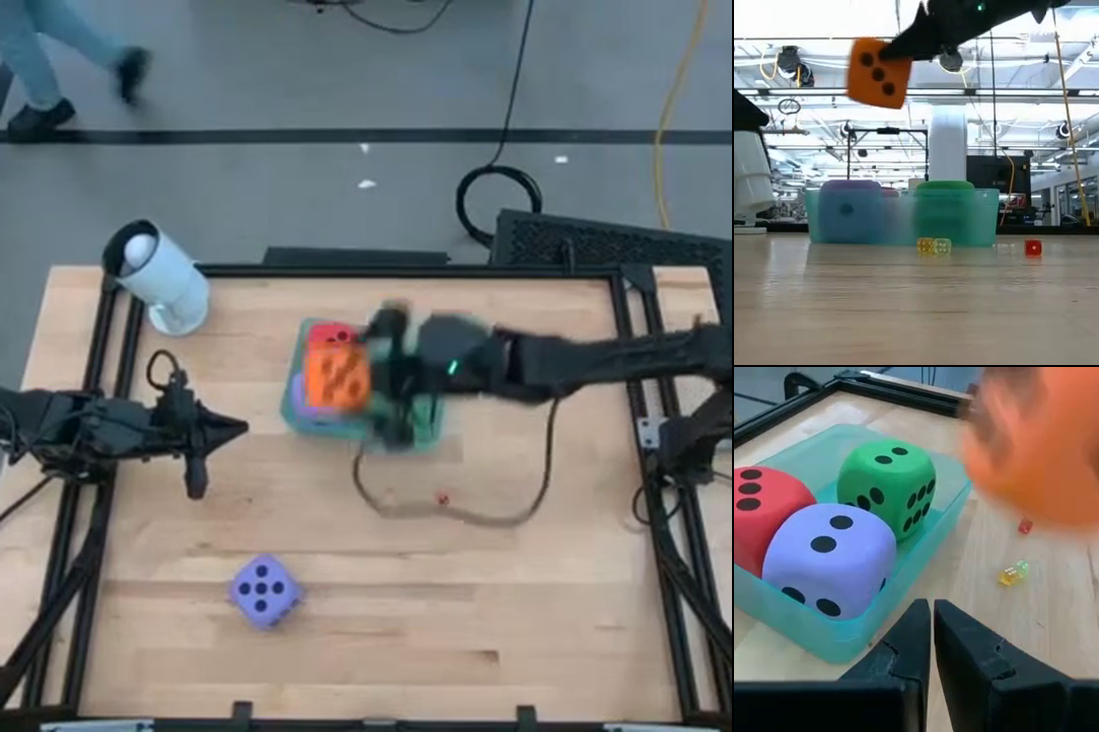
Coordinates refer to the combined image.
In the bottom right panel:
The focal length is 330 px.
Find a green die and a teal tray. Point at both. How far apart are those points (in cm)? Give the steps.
Green die: at (890, 481), depth ≈ 30.0 cm
Teal tray: at (818, 633), depth ≈ 21.9 cm
Difference across the image ≈ 12.8 cm
Depth difference = 30.0 − 21.9 = 8.1 cm
Total distance = √(difference across the image² + depth difference²) = √(12.8² + 8.1²) = 15.1 cm
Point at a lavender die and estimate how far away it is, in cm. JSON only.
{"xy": [832, 555], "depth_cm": 21.8}
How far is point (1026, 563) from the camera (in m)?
0.36
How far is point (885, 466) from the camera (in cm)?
30.6
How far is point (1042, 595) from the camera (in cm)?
32.9
